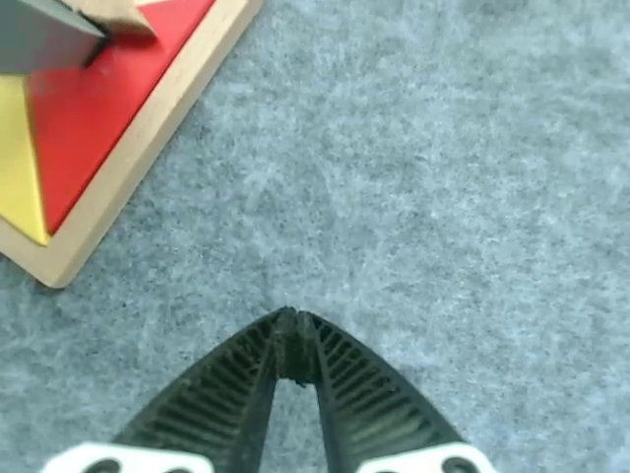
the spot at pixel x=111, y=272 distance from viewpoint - 149 millimeters
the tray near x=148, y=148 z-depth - 143 millimeters
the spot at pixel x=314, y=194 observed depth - 145 millimeters
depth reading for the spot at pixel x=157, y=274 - 147 millimeters
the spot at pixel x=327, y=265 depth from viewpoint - 143 millimeters
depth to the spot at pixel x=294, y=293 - 143 millimeters
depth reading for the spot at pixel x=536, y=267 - 138 millimeters
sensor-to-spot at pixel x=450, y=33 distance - 146 millimeters
